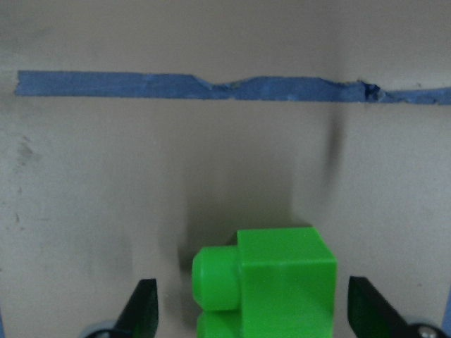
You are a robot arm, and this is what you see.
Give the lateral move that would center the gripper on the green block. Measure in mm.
3 to the right
